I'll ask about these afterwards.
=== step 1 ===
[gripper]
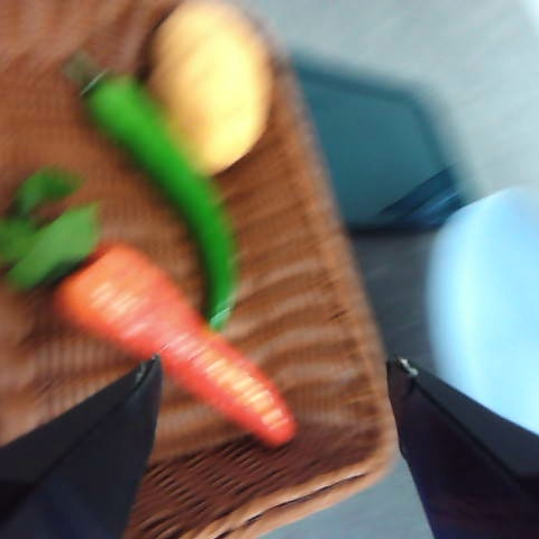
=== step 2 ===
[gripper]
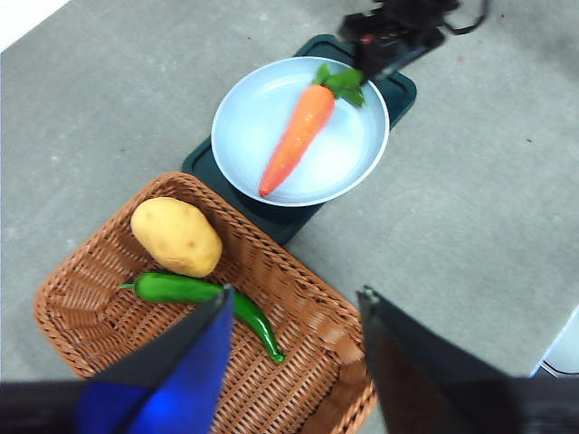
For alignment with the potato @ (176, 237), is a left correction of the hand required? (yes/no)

Yes

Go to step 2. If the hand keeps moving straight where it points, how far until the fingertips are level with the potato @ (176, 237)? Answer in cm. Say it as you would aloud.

Twenty-three centimetres

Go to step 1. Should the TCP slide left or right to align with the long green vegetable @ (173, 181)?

Left

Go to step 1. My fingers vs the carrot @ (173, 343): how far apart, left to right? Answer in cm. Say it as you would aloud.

Left: five centimetres

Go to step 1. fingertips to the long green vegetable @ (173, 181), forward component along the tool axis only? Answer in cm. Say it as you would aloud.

Sixteen centimetres

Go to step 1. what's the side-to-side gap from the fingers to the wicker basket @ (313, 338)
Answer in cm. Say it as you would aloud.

Right: two centimetres

